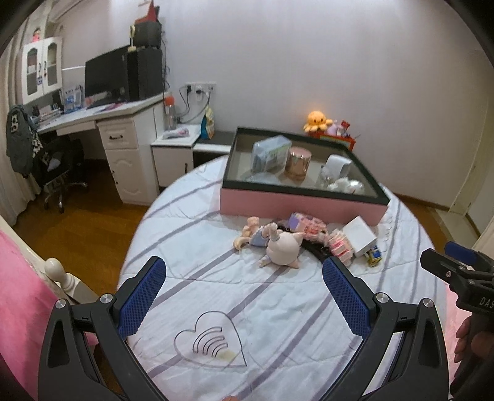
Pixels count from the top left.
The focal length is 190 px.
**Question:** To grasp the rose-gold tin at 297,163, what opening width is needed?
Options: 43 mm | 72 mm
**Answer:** 43 mm

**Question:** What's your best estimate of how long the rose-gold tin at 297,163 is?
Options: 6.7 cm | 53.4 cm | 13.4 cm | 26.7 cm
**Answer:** 6.7 cm

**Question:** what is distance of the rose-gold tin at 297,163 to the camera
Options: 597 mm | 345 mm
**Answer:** 345 mm

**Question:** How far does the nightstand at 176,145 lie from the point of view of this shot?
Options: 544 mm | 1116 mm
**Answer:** 1116 mm

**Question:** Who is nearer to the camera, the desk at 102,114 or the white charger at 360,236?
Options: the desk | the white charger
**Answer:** the white charger

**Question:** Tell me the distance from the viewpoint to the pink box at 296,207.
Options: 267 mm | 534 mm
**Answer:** 267 mm

